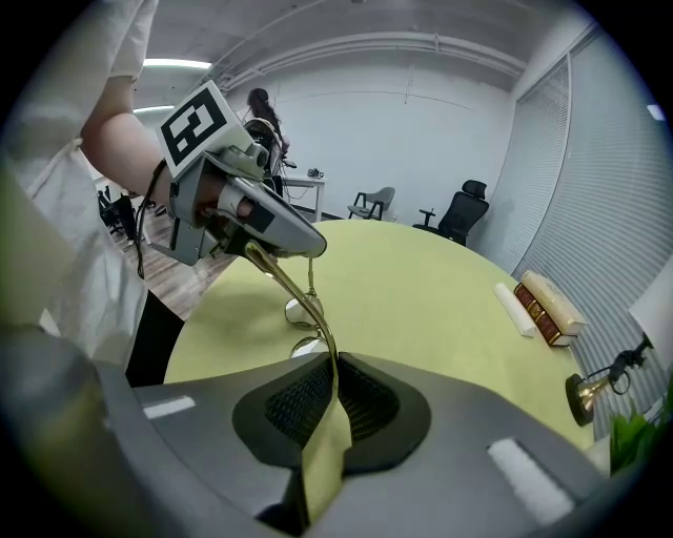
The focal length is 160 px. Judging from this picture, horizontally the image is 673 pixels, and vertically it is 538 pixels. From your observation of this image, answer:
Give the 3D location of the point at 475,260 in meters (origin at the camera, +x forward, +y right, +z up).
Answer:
(0.500, 0.546, 0.047)

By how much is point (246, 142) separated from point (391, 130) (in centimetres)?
252.3

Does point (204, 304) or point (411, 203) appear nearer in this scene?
point (204, 304)

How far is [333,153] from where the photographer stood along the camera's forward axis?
2212 mm

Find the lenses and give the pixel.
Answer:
[299,310]

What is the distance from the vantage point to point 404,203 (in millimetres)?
2082

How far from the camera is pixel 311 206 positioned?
2875 mm

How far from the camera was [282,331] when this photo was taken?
0.186 metres

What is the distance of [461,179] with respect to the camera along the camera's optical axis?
1.514m

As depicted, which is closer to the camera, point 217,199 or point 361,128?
point 217,199

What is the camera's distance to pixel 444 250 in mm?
504

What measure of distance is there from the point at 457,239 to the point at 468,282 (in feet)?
5.204

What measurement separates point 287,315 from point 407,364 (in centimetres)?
16.6

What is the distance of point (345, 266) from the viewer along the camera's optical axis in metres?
0.325

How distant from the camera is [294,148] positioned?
2.445m

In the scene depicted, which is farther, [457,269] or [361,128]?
[361,128]

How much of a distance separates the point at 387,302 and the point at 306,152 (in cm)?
310.2

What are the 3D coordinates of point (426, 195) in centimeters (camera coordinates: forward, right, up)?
(186.4, 123.1, 103.5)
